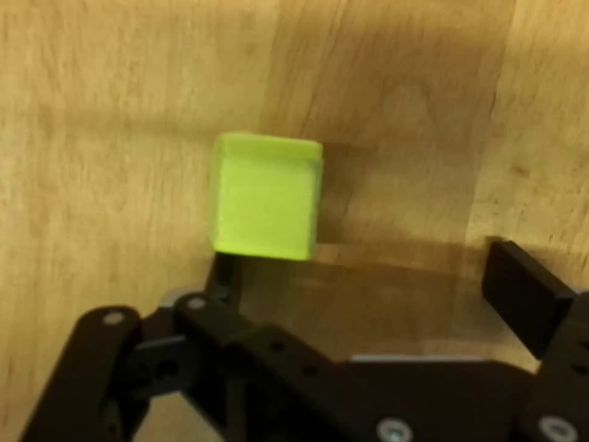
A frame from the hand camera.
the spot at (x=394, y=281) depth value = 15.6cm.
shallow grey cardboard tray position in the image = Not visible.
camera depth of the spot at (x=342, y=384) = 7.7cm.
